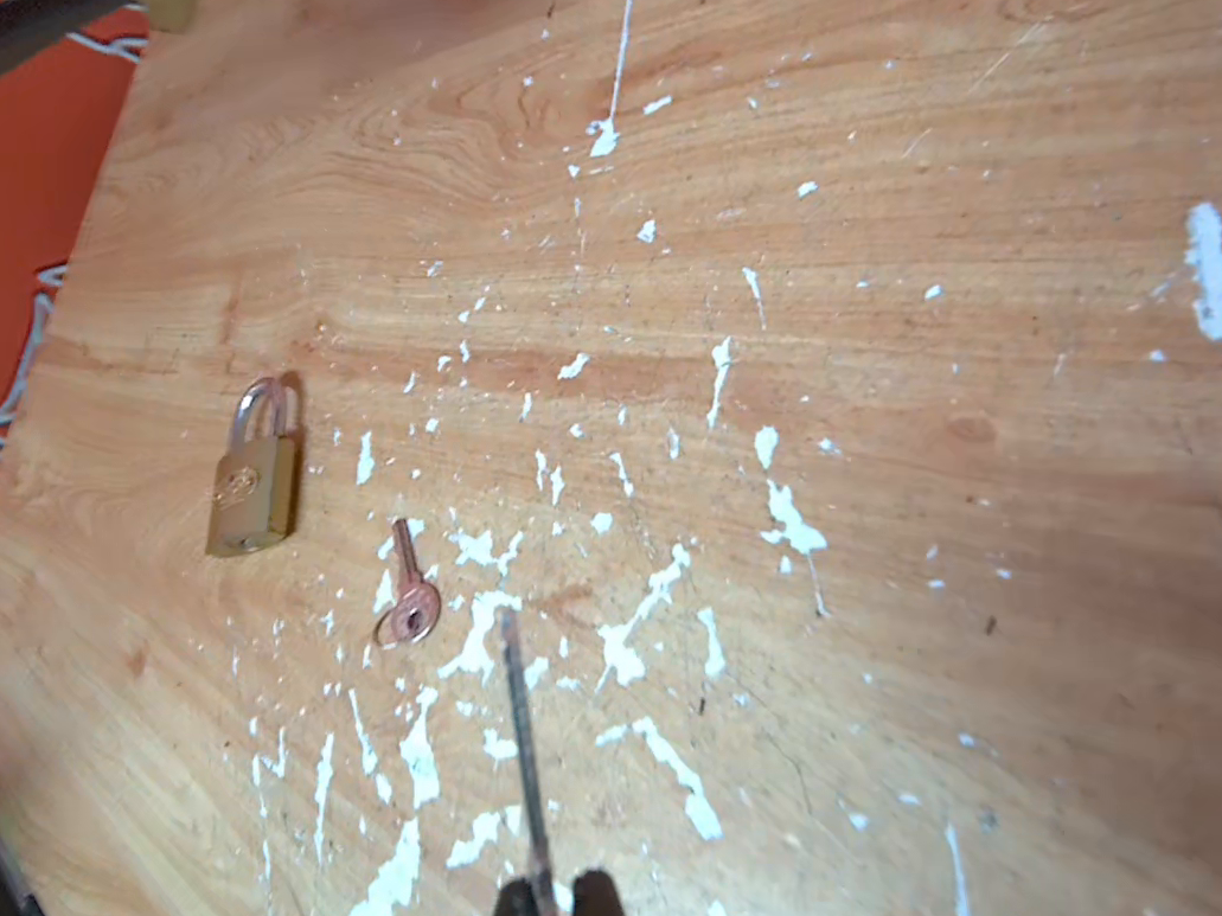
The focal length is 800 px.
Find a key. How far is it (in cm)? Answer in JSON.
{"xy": [408, 620], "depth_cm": 26.4}
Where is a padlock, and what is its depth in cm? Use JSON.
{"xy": [249, 521], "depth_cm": 32.4}
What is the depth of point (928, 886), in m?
0.152
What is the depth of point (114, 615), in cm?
41.6
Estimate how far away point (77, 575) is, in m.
0.464
